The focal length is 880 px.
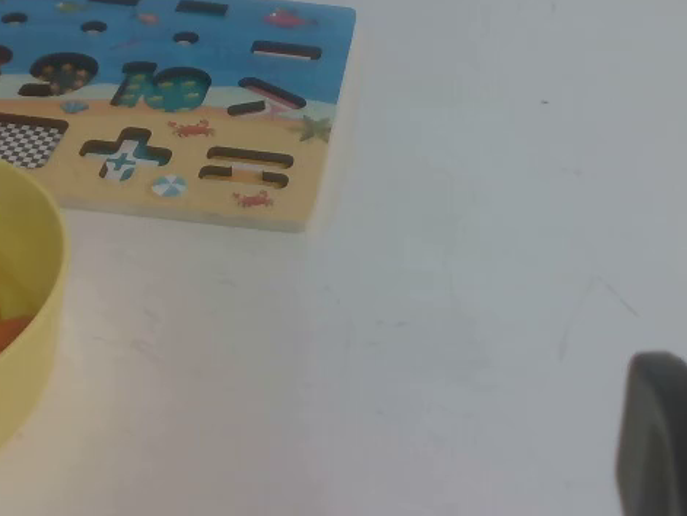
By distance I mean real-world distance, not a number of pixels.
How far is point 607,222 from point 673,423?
10.52 inches

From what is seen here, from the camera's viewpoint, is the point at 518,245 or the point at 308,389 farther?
the point at 518,245

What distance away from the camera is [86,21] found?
1.461 feet

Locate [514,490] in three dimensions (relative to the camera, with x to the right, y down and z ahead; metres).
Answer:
(0.049, 0.067, 0.256)

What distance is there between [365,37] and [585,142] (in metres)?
0.131

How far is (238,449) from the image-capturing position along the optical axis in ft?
0.859

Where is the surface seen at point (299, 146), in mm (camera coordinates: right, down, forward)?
(-19, -48, 376)

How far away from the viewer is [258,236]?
334 millimetres

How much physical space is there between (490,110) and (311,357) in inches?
6.93

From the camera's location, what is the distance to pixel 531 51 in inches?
17.82

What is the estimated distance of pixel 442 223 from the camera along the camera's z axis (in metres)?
0.346

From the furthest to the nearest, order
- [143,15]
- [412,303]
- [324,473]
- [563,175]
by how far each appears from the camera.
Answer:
[143,15] > [563,175] > [412,303] > [324,473]

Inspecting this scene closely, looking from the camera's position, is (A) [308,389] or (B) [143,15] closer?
(A) [308,389]

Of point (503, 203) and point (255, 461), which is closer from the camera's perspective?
point (255, 461)

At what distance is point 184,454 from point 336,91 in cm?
20.7

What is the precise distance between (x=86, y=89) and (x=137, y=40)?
50 millimetres

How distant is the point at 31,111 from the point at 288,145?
0.112 m

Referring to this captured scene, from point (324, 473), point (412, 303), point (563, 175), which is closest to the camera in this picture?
point (324, 473)

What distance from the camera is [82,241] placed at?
32.6cm

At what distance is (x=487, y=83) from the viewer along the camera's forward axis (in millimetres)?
428

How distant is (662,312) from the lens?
0.313 metres

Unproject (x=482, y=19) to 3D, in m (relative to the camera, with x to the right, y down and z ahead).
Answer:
(0.075, -0.129, 0.477)

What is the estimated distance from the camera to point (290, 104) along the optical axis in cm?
40.0
